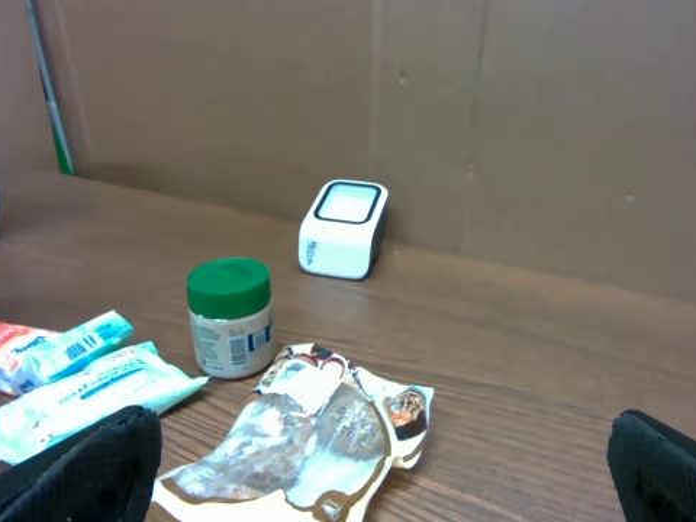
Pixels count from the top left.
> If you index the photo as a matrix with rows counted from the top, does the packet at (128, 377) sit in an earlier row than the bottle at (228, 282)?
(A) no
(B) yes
A
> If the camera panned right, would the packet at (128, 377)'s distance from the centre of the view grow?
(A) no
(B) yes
B
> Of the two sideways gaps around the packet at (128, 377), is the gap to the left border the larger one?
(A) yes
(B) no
B
